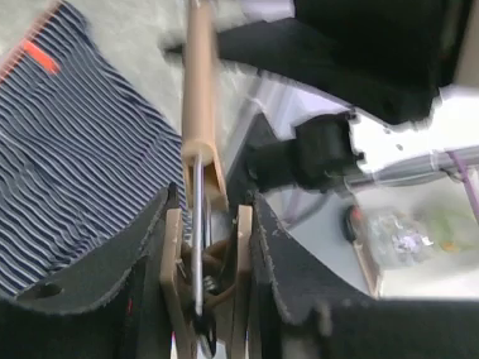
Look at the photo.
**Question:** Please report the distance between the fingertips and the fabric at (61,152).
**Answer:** 10.1 inches.

